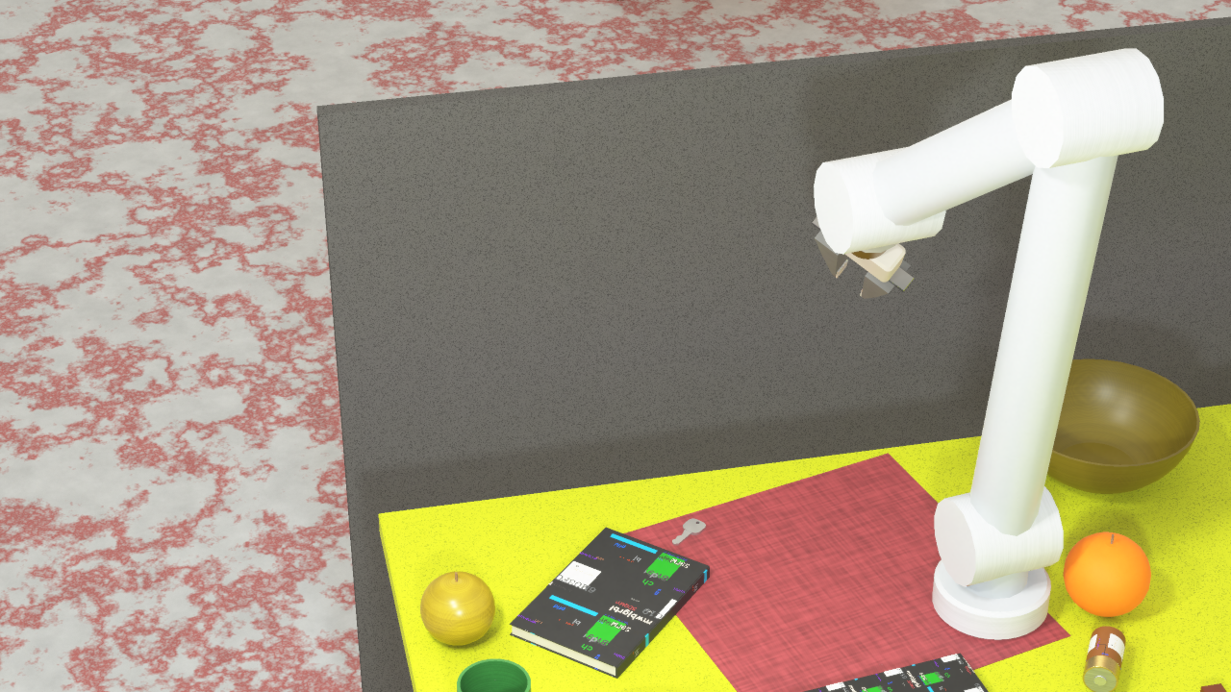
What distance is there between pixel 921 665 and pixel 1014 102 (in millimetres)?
563

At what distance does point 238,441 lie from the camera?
4084 mm

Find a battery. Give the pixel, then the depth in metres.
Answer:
(1104, 659), 2.194 metres

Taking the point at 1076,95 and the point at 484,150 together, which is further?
the point at 484,150

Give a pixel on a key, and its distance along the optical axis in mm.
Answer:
[690,530], 2404 mm

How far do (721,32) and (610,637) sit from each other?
131.96 inches

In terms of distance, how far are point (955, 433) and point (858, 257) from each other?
66.0 cm

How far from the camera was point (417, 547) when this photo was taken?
238.6 centimetres

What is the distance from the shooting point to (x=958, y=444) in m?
2.54

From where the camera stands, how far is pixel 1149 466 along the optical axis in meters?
2.39

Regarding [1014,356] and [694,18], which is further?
[694,18]

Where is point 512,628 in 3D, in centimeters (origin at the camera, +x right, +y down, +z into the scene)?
(-10.0, 27.2, 226.8)

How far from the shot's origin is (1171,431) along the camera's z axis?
8.186 ft

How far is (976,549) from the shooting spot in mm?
2206

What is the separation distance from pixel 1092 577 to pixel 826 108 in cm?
63.9

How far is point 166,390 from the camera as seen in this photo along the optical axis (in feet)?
13.82

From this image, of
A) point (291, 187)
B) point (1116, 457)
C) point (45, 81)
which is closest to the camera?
point (1116, 457)

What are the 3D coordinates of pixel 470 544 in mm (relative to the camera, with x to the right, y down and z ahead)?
(-147, 202, 2390)

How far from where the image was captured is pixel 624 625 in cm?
226.2
